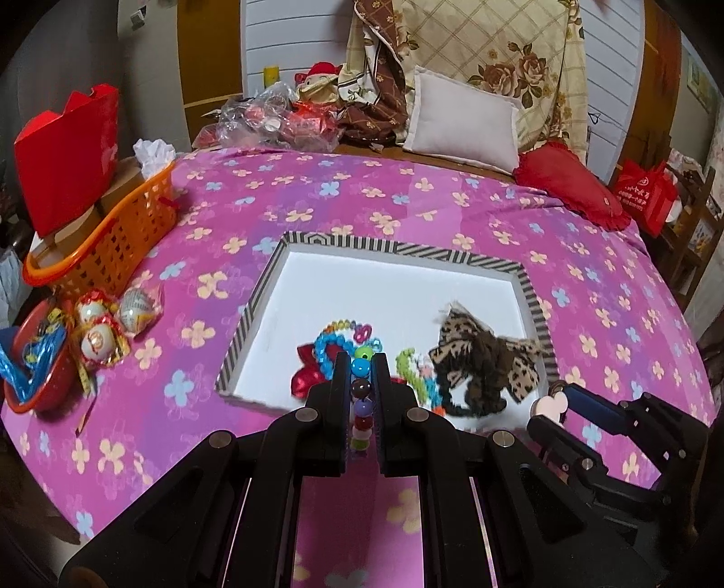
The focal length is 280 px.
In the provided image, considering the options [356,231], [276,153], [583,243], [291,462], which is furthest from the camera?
[276,153]

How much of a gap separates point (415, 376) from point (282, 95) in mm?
943

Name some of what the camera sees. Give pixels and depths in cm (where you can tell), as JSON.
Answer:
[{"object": "leopard-print bow", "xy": [491, 358], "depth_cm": 24.1}, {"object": "orange basket", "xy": [109, 235]}, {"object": "striped-rim white tray", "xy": [398, 248], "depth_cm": 35.1}, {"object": "red cushion", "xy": [570, 186], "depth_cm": 59.7}, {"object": "red bowl", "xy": [39, 385]}, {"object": "multicoloured bead bracelet", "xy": [361, 389]}]

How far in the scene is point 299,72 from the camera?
2.688 ft

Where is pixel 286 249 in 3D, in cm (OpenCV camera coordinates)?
(-9.6, -6.2, 36.0)

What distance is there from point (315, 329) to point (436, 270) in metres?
0.181

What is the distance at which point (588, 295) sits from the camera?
36.1 centimetres

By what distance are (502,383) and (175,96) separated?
1554 mm

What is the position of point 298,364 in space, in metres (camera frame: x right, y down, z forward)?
(-0.059, 0.067, 0.268)

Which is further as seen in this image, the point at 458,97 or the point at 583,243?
the point at 458,97

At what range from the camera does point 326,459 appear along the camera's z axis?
65 millimetres

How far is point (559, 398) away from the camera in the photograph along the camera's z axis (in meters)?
0.139

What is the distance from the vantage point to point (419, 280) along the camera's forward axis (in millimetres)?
352

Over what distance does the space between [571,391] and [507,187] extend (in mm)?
599

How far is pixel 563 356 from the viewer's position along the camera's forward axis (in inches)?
11.15

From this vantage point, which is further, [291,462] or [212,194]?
[212,194]

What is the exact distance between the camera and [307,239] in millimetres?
359

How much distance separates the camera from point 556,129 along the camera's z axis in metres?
0.714
